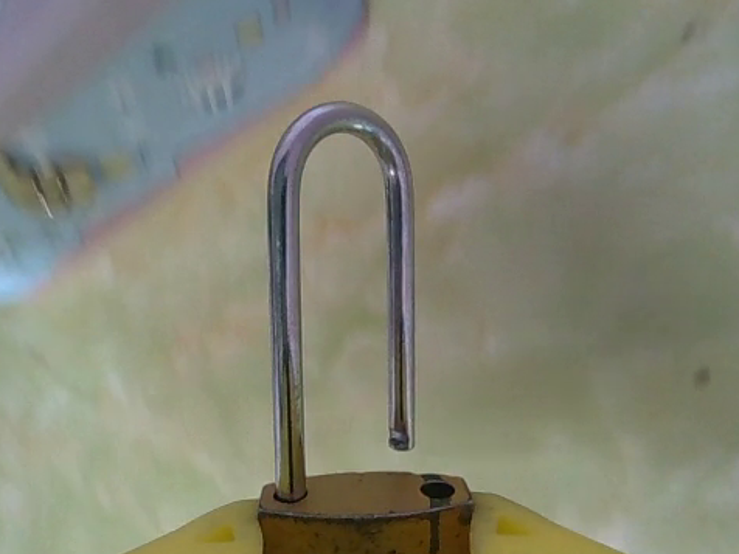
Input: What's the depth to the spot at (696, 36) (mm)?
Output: 127 millimetres from the camera.
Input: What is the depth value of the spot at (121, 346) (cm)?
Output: Roughly 20.2 centimetres.
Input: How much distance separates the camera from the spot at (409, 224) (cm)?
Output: The camera is 10.6 centimetres from the spot at (409, 224).
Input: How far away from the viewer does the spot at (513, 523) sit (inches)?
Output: Estimated at 3.2 inches.
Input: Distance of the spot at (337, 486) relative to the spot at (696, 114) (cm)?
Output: approx 10.5 centimetres
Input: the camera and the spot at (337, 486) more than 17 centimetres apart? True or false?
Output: false
